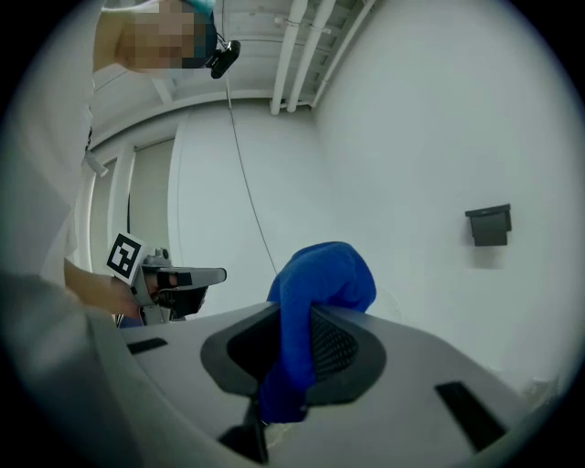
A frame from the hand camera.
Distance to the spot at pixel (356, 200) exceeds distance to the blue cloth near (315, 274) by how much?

It's 91.6 cm farther away.

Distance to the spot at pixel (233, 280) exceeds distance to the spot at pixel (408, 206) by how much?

It's 44.1 cm farther away.

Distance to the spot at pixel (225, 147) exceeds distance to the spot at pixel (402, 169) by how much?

It's 51.0 cm farther away.

